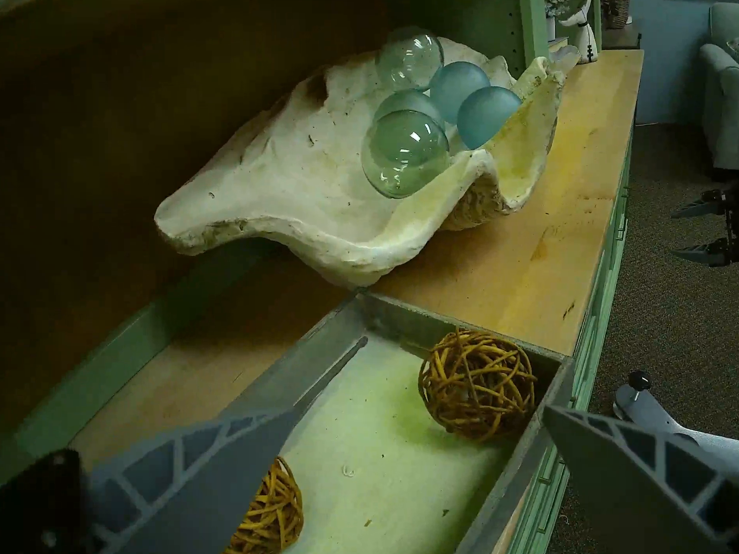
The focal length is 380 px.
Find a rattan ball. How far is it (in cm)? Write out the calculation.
Position in the image: (476, 379)
Opposite edges: (461, 435), (495, 335)
Size in the image = √((495 − 461)² + (435 − 335)²) = 106 px
Actual size ≈ 7.0 cm
Depth = focal length × actual size / size in the image = 380 × 7.0 / 106 = 25.1 cm
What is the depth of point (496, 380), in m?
0.234
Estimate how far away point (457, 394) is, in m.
0.234
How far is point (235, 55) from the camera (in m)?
0.463
